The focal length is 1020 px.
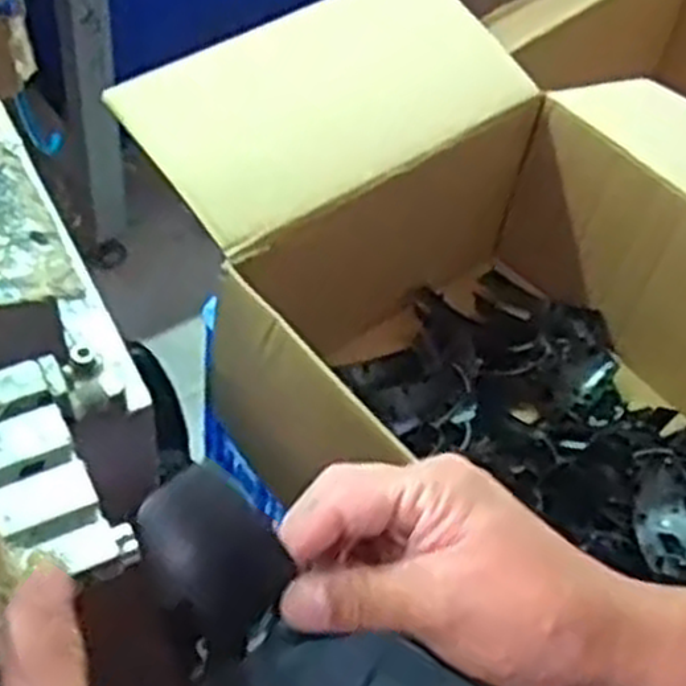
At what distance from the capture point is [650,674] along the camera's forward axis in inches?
14.72

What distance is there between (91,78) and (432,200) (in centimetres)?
54.0

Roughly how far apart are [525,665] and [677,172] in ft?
2.29

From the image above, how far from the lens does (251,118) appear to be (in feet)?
2.67

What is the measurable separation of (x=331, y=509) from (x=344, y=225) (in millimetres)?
682

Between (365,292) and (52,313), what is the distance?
1.815ft

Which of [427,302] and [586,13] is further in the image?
[586,13]

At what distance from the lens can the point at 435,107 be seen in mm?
881

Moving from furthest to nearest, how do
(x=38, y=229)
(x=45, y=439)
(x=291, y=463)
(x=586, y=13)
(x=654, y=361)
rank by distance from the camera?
(x=586, y=13) → (x=654, y=361) → (x=291, y=463) → (x=38, y=229) → (x=45, y=439)

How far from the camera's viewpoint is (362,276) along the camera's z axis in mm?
1058

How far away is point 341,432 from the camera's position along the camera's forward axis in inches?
27.42

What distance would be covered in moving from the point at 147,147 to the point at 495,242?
0.38 meters

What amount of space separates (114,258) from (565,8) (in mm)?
841

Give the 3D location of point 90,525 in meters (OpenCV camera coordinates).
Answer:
(-0.116, 0.084, 0.459)

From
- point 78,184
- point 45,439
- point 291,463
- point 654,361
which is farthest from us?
point 78,184

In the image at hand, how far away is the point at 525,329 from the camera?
971mm

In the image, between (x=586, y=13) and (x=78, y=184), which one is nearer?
(x=78, y=184)

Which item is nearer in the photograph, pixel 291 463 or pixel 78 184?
pixel 291 463

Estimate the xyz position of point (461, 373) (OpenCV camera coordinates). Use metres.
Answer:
(0.107, 0.028, 0.922)

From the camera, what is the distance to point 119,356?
0.68 m

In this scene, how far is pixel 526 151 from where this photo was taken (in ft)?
3.09

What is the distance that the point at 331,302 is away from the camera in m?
1.07

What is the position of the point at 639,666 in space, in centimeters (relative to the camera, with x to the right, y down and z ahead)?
(10.8, 11.8, 37.2)
